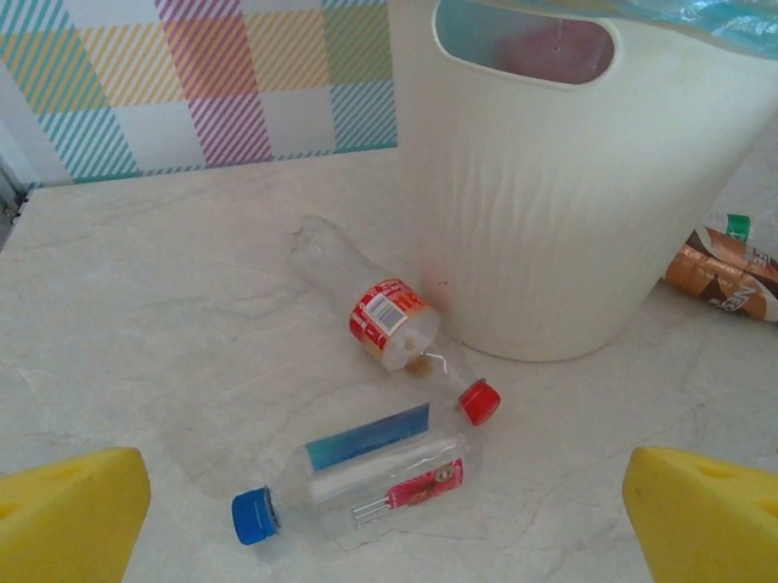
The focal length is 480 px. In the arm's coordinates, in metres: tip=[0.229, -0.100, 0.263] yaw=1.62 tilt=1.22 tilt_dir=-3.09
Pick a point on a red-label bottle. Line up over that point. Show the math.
Red-label bottle: pixel (392, 321)
Where the gripper would land: below the image
Offset right in the image ~ 0.007 m
Offset up in the image ~ 0.198 m
Image right, in the arm's axes = (cos(yaw), sin(yaw)) = (cos(1.62), sin(1.62)) = (-0.049, 0.999)
Image up, in the arm's axes = (-sin(yaw), cos(yaw)) = (-0.999, -0.049)
Move = offset right * image right + offset up * image up = 0.007 * (-0.049, 0.999) + 0.198 * (-0.999, -0.049) = (-0.198, -0.003) m
New position = tip + move = (0.229, -0.100) + (-0.198, -0.003) = (0.031, -0.103) m
Length of the move = sqrt((-0.198)**2 + (-0.003)**2) = 0.198 m
Lined up before moving (within 0.02 m)? 0.198 >= 0.02, so no
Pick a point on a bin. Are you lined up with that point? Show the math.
Bin: pixel (547, 219)
Where the gripper would land: below the image
Offset right in the image ~ 0.097 m
Offset up in the image ~ 0.186 m
Image right, in the arm's axes = (cos(yaw), sin(yaw)) = (cos(1.62), sin(1.62)) = (-0.049, 0.999)
Image up, in the arm's axes = (-sin(yaw), cos(yaw)) = (-0.999, -0.049)
Move = offset right * image right + offset up * image up = 0.097 * (-0.049, 0.999) + 0.186 * (-0.999, -0.049) = (-0.191, 0.088) m
New position = tip + move = (0.229, -0.100) + (-0.191, 0.088) = (0.038, -0.012) m
Length of the move = sqrt((-0.191)**2 + 0.088**2) = 0.210 m
Lined up (within 0.02 m)? 0.210 >= 0.02, so no
